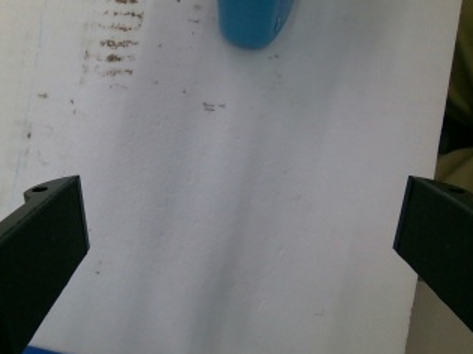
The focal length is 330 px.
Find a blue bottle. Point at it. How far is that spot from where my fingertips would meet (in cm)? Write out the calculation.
Where the fingertips would meet: pixel (239, 201), depth: about 11.4 cm
Blue bottle: pixel (253, 18), depth: about 19.7 cm
Ahead = object depth - fingertip depth = 19.7 - 11.4 = 8.3 cm
Right of the fingertips: about 1.5 cm
Down from the fingertips: about -10.5 cm
Total distance = sqrt(ahead^2 + right^2 + down^2) = sqrt(8.3^2 + 1.5^2 + (-10.5)^2) = 13.5 cm
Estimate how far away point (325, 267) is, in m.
0.23
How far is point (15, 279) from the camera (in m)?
0.07
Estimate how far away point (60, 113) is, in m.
0.24
